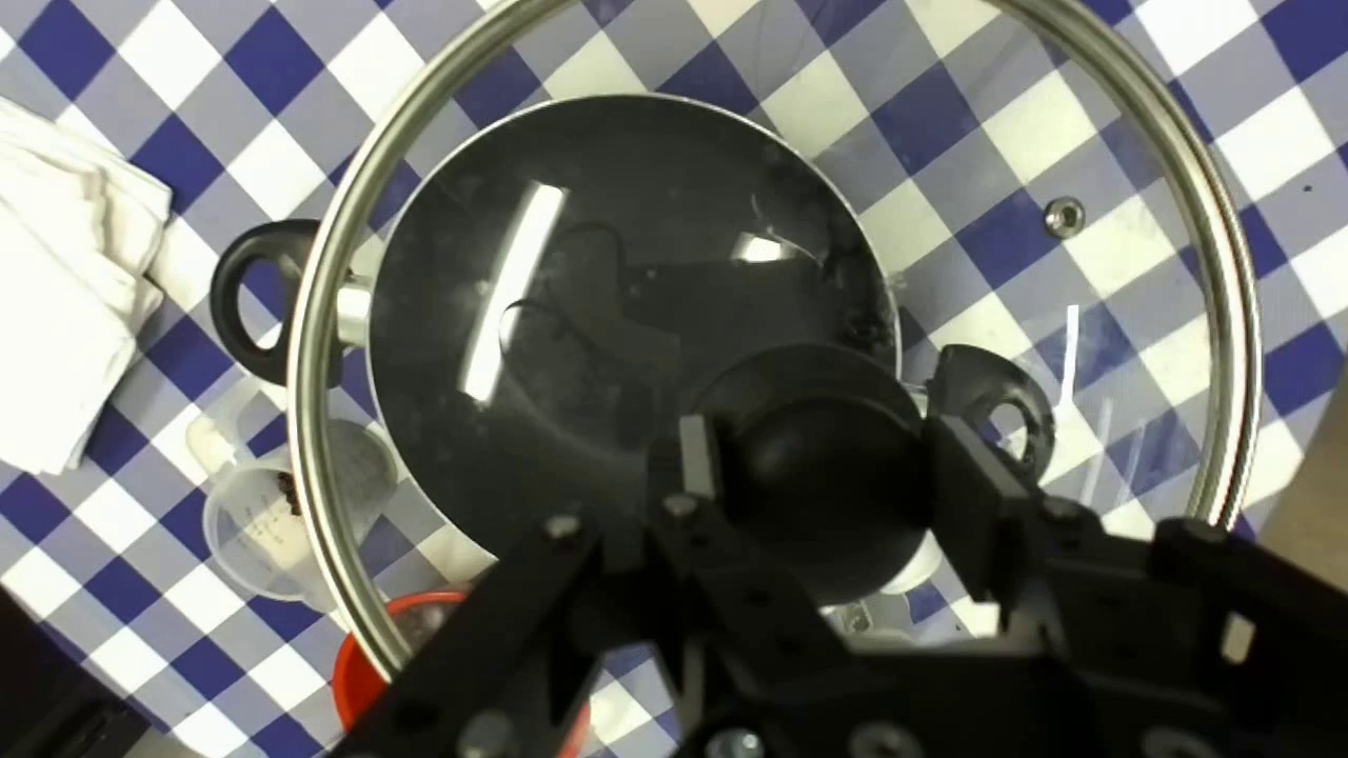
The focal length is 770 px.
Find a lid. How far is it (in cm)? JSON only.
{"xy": [990, 127], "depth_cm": 40.9}
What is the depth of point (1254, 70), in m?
0.392
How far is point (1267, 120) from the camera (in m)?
0.399
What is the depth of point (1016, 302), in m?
0.437
